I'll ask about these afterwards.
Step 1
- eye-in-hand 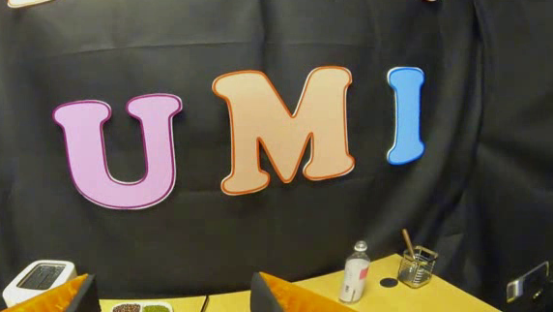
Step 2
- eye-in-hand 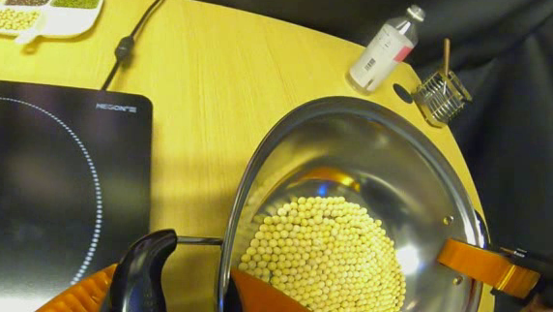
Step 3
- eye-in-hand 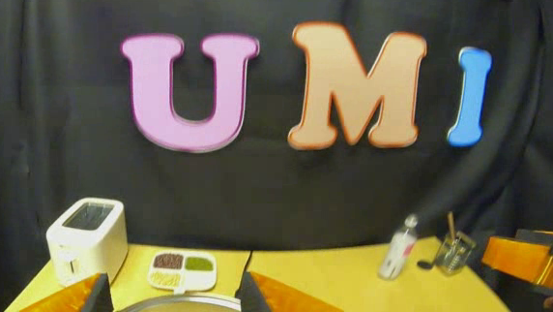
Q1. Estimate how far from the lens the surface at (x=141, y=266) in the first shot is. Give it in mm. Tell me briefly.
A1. Around 670 millimetres.

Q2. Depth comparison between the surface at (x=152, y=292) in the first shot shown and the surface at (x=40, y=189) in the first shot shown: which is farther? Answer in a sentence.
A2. The surface at (x=152, y=292) in the first shot shown is further.

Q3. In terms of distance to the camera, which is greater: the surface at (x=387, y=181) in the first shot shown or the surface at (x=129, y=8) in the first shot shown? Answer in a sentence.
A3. The surface at (x=387, y=181) in the first shot shown is further.

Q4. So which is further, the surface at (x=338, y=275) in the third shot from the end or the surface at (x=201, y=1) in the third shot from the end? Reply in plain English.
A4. The surface at (x=338, y=275) in the third shot from the end, by depth.

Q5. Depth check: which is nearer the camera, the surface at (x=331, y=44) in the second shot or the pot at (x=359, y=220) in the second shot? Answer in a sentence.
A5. The closer one is the pot at (x=359, y=220) in the second shot.

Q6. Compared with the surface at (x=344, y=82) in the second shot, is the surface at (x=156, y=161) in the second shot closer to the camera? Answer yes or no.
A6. Yes.

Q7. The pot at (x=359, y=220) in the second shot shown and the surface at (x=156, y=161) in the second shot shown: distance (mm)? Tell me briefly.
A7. Estimated: 191 millimetres.

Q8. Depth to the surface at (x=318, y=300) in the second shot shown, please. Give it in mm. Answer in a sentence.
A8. The depth is 201 millimetres.

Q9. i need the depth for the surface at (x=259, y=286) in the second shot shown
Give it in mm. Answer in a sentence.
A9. It's 126 millimetres away.

